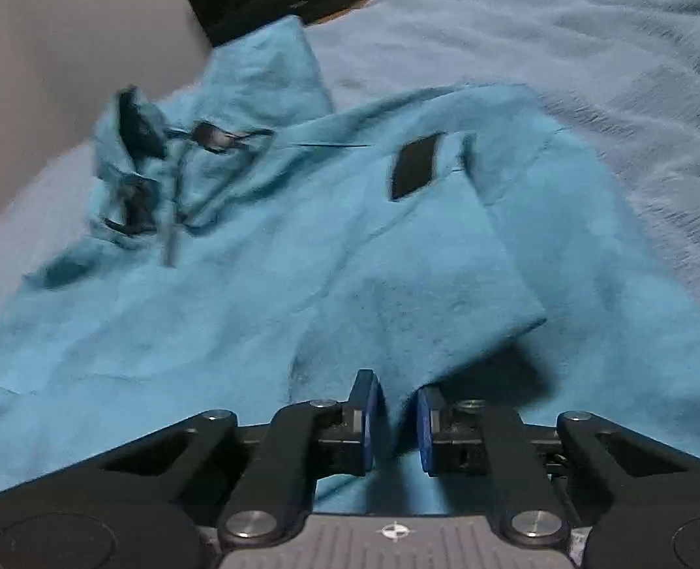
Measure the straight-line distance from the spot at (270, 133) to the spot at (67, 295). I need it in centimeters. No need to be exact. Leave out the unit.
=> 24
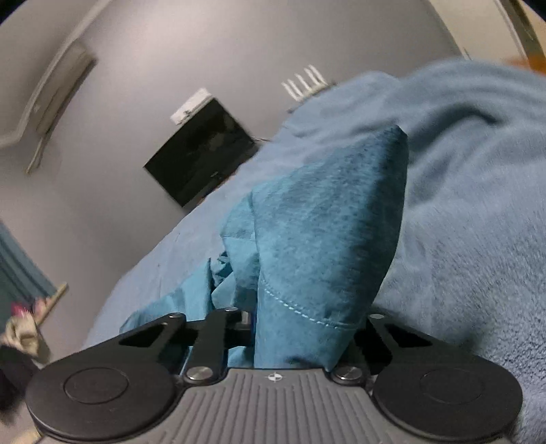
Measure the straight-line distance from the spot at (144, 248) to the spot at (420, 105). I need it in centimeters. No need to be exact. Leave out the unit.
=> 251
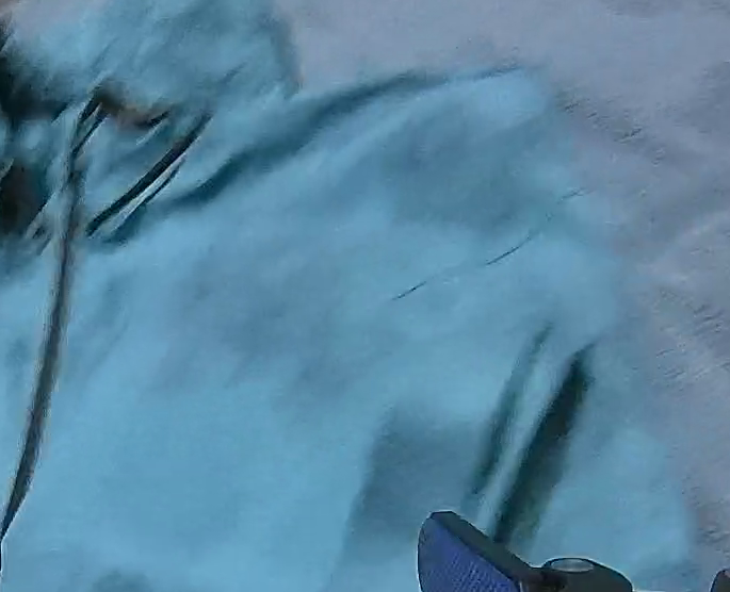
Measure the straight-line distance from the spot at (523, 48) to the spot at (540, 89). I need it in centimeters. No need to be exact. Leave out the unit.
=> 9
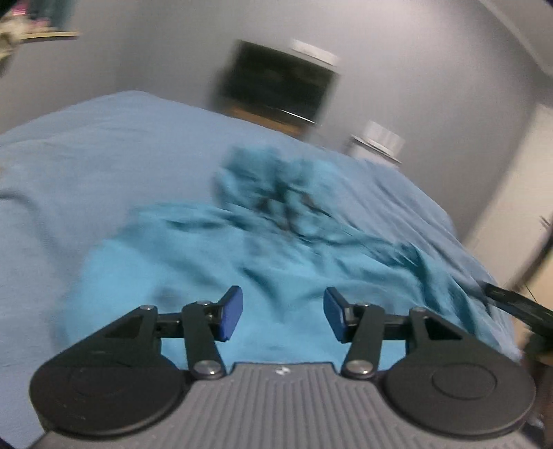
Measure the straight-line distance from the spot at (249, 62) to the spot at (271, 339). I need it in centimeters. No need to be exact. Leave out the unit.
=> 180
